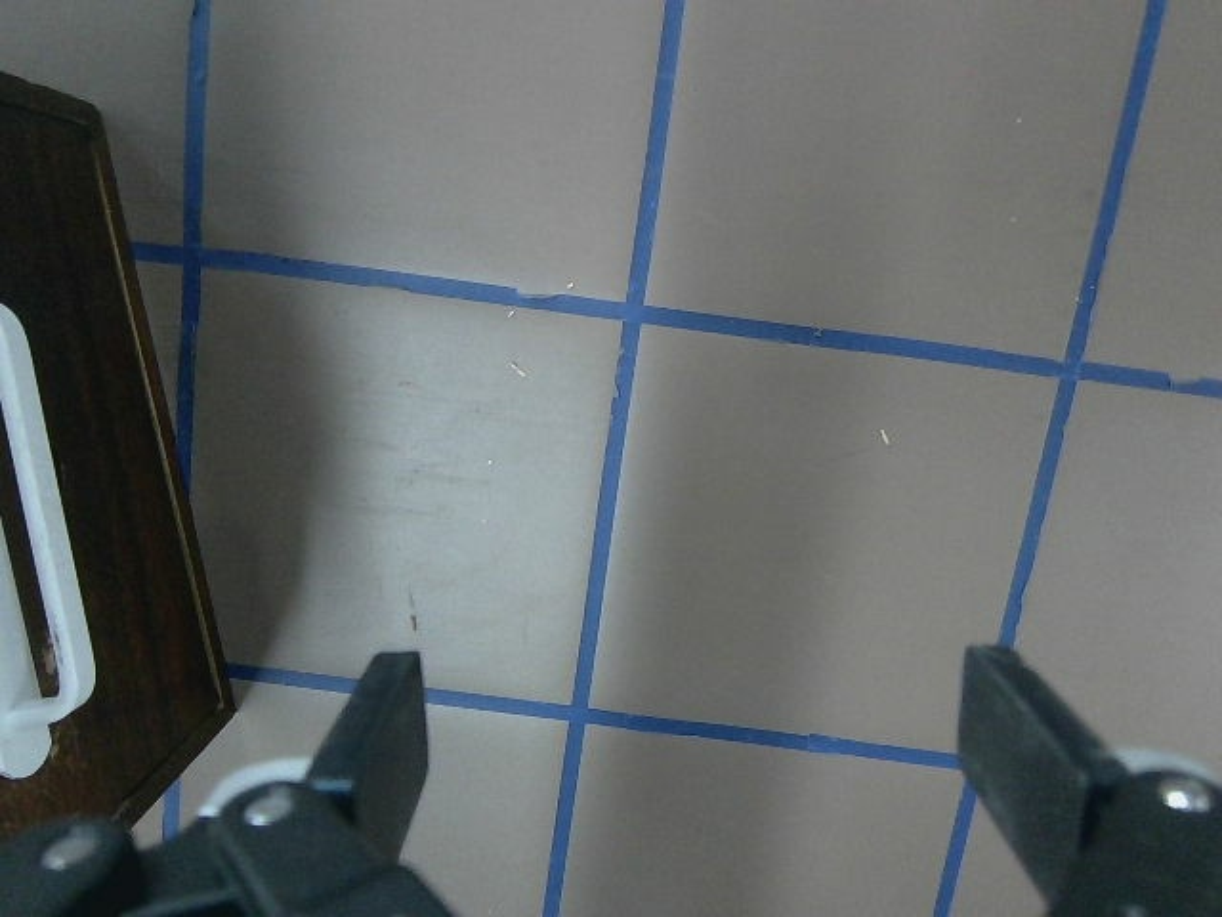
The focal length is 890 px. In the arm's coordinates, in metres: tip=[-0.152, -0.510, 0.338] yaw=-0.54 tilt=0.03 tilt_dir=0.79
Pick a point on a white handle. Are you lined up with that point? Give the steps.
White handle: pixel (27, 711)
Spot straight below the gripper: (656, 421)
Error right in the picture ≈ -0.247 m
Error up in the picture ≈ -0.086 m
Picture right, in the arm's axes = (cos(yaw), sin(yaw)) = (cos(-0.54), sin(-0.54)) = (0.858, -0.514)
Picture up, in the arm's axes = (-sin(yaw), cos(yaw)) = (0.514, 0.858)
Move = error right × picture right + error up × picture up = -0.247 × (0.858, -0.514) + (-0.086) × (0.514, 0.858) = (-0.256, 0.053) m
New position = tip + move = (-0.152, -0.510) + (-0.256, 0.053) = (-0.408, -0.457) m
Distance to move = √((-0.256)² + 0.053²) = 0.261 m
Lined up (within 0.02 m)? 0.261 ≥ 0.02, so no
